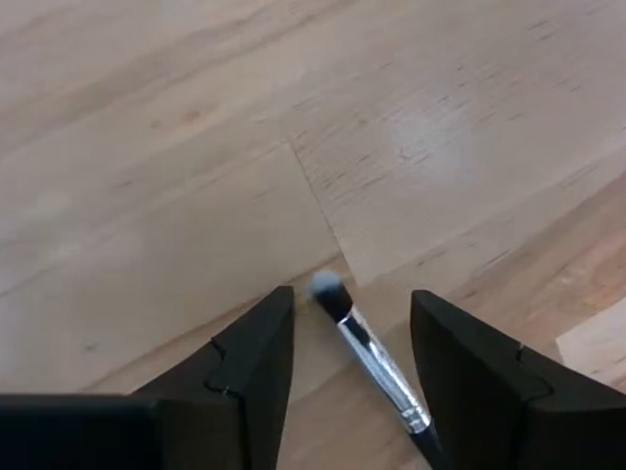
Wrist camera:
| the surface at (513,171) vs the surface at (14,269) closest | the surface at (14,269) |
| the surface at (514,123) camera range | 4.2 inches |
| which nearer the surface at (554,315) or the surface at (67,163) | the surface at (67,163) |
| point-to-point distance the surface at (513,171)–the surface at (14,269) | 4.7 inches |
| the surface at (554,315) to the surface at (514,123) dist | 2.2 inches |
